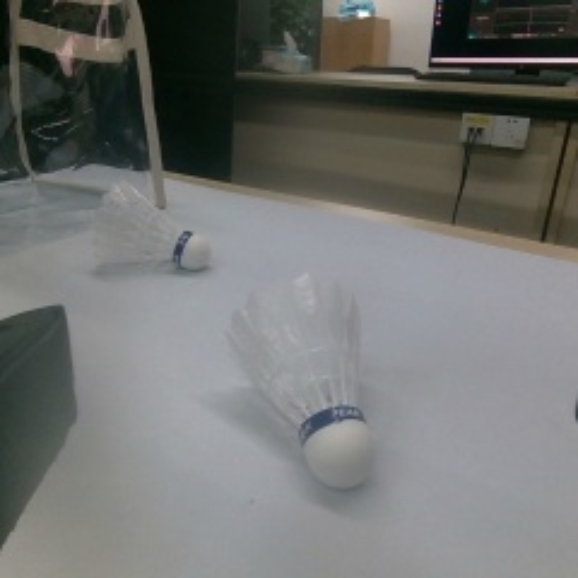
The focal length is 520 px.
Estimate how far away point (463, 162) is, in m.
1.272
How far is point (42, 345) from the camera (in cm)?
7.3
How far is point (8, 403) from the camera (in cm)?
6.4
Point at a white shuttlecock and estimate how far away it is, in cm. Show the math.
Position in the image: (295, 328)
Edge pixels: (288, 282), (310, 468)
Size in pixels = √((310 - 288)² + (468 - 282)²) = 187 px
Real size ≈ 8.2 cm
Distance = focal length × real size / size in pixels = 520 × 8.2 / 187 = 22.8 cm
